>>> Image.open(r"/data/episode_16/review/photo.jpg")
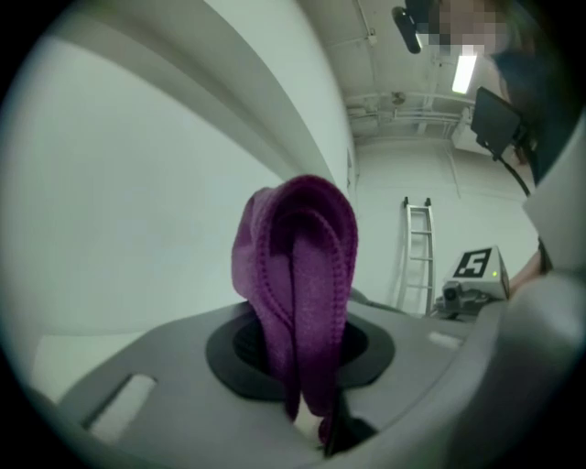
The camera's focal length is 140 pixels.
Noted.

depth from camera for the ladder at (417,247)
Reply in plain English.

It's roughly 1471 millimeters from the lens.

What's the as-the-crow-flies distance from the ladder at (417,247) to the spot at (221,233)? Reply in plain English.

I'd say 2177 millimeters.

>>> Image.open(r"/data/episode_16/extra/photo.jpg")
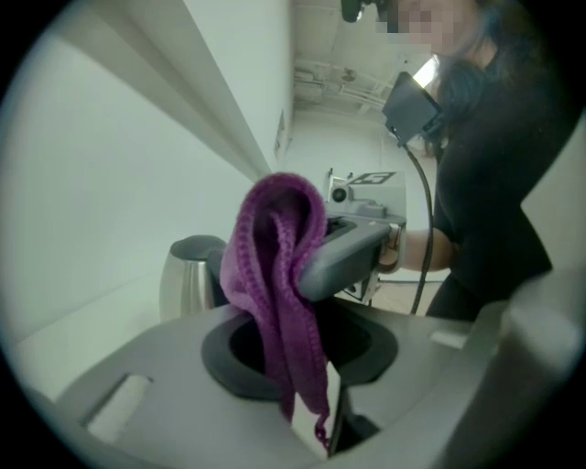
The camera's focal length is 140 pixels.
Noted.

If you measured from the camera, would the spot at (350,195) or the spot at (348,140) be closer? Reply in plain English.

Going with the spot at (350,195).

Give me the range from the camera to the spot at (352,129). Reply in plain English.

1943 millimeters.

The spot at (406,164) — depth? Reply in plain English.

The depth is 2030 millimeters.

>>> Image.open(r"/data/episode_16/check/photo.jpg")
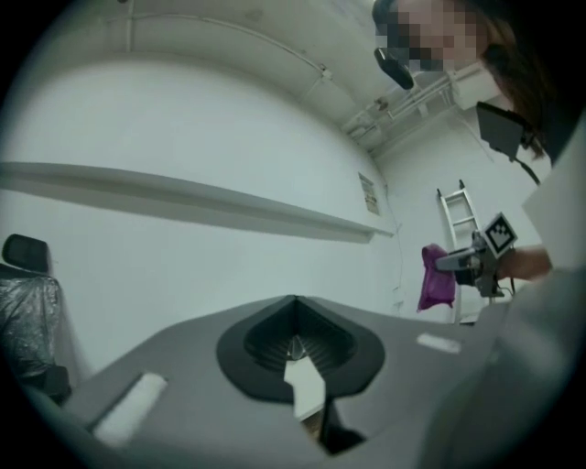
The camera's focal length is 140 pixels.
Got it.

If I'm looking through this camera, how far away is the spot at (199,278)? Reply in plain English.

Somewhere near 582 millimeters.

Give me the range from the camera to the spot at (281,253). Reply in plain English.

869 millimeters from the camera.

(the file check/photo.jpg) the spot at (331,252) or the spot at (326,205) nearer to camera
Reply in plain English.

the spot at (326,205)

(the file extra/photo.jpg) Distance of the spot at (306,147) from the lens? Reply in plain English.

That's 1984 millimeters.

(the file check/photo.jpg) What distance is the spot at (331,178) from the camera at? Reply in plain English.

Roughly 1112 millimeters.

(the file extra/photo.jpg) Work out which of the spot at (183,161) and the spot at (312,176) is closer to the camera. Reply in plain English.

Closer: the spot at (183,161)

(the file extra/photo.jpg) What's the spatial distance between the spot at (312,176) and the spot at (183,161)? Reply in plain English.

Roughly 1871 millimeters in a straight line.

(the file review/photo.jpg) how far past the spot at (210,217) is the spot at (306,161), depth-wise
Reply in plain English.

The gap is 327 millimeters.

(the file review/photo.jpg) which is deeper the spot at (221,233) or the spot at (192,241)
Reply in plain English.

The spot at (221,233) is deeper.

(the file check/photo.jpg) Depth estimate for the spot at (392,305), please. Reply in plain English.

Roughly 1432 millimeters from the viewpoint.

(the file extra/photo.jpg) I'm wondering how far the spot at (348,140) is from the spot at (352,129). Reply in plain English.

I'd say 255 millimeters.

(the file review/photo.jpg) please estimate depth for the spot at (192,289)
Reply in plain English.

That's 304 millimeters.

